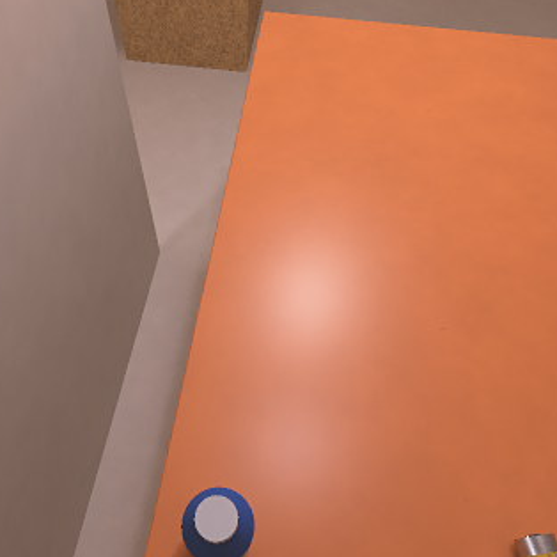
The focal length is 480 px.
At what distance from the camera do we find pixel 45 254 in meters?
0.771

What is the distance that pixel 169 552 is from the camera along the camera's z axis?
39.9 cm

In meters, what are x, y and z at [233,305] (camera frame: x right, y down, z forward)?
(-0.054, 0.033, 0.554)

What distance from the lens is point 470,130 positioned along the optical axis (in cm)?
76.4

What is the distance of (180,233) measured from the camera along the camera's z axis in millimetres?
1589

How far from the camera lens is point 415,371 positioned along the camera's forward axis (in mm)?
525

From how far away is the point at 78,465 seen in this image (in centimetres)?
99.8

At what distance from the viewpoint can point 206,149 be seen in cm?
182.5

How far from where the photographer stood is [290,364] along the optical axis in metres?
0.517

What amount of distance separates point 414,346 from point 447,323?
0.053 m

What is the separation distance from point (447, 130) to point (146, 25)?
1.641m

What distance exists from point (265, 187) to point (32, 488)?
0.659 meters

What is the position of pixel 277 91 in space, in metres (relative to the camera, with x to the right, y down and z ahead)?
(-0.004, -0.288, 0.788)
